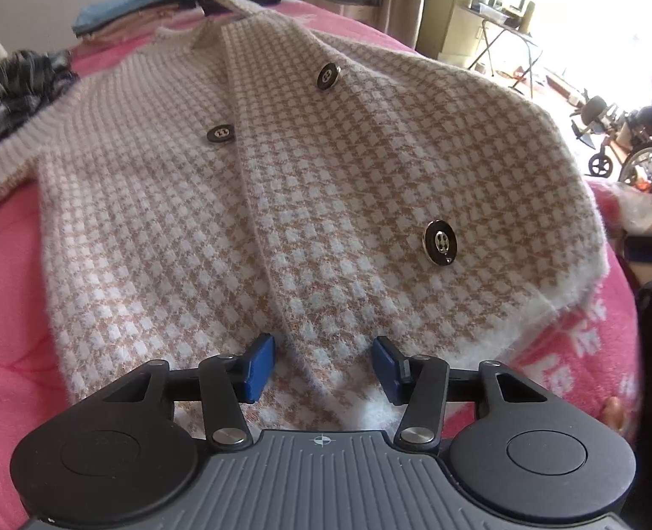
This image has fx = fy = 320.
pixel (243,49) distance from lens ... 30.8 centimeters
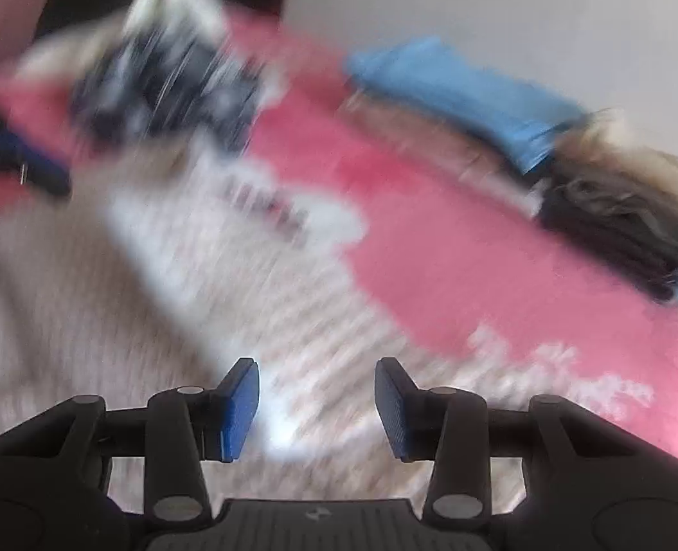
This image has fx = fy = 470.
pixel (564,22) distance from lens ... 116.4 centimeters
